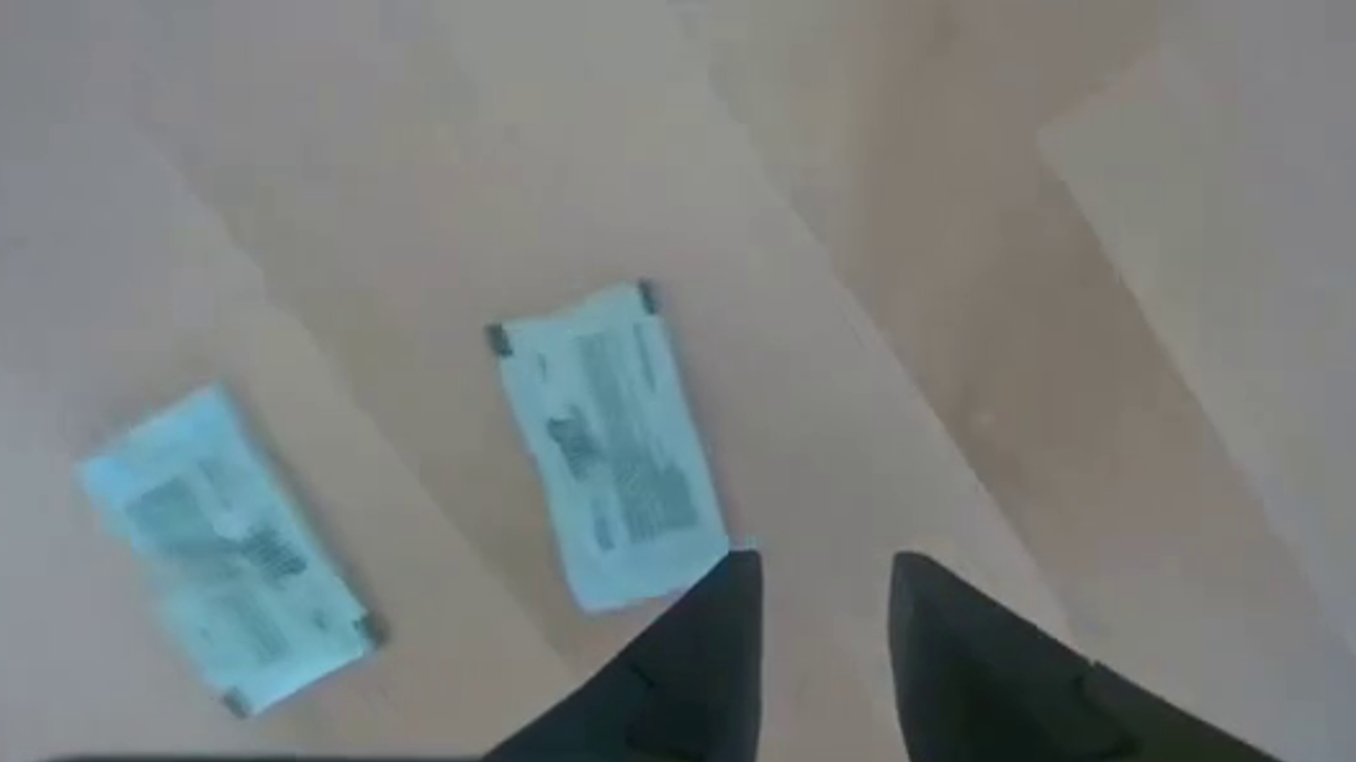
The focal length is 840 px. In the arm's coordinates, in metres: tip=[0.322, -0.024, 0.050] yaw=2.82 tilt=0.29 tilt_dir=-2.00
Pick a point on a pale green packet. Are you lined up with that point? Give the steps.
Pale green packet: pixel (266, 616)
Spot straight below the gripper: (795, 533)
Error right in the picture ~ -0.107 m
Error up in the picture ~ -0.015 m
Picture right, in the arm's axes = (cos(yaw), sin(yaw)) = (cos(2.82), sin(2.82)) = (-0.949, 0.316)
Picture up, in the arm's axes = (-sin(yaw), cos(yaw)) = (-0.316, -0.949)
Move = error right * picture right + error up * picture up = -0.107 * (-0.949, 0.316) + (-0.015) * (-0.316, -0.949) = (0.106, -0.020) m
Target = tip + move = (0.322, -0.024) + (0.106, -0.020) = (0.428, -0.044) m
Length of the move = sqrt(0.106**2 + (-0.020)**2) = 0.108 m
Lined up (within 0.02 m)? 0.108 >= 0.02, so no
